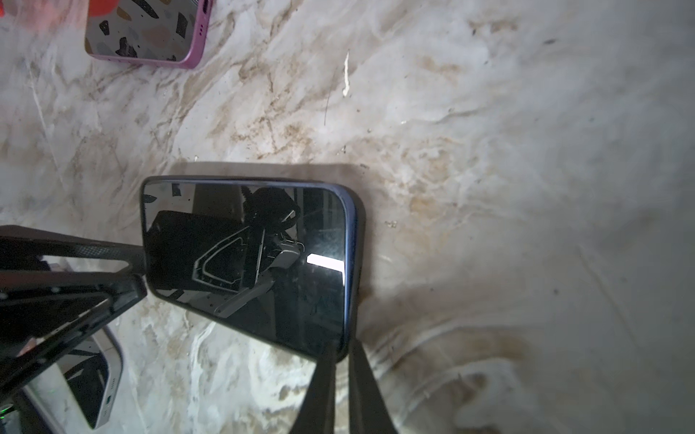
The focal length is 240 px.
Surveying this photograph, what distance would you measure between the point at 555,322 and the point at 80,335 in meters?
0.212

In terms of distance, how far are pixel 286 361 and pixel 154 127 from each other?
0.590ft

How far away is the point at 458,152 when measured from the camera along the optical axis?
9.1cm

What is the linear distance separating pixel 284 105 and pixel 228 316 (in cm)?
10.8

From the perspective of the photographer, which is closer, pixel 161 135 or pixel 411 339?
pixel 411 339

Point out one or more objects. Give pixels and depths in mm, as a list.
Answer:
- dark blue phone case (354,262): 98 mm

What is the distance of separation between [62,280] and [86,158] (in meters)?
0.171

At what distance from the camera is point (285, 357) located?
0.124 metres

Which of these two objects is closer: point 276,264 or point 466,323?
point 466,323

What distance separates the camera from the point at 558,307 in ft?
0.255

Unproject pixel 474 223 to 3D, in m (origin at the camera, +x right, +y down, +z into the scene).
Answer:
(0.048, 0.003, 0.088)

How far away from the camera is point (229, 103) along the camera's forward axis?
14.5 cm

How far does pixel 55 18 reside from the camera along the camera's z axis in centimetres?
26.7

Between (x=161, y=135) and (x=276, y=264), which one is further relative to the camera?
(x=161, y=135)

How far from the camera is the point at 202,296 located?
137 millimetres

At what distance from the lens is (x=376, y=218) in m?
0.104

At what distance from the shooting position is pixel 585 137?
7.5 cm

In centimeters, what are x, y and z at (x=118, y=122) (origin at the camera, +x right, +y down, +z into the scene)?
(-18.7, -7.3, 20.3)
